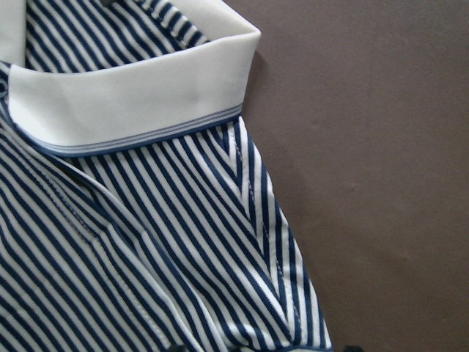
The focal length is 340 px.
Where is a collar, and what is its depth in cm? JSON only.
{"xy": [154, 99], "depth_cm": 16.7}
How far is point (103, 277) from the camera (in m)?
0.164
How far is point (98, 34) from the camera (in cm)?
17.8
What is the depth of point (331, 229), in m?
0.161
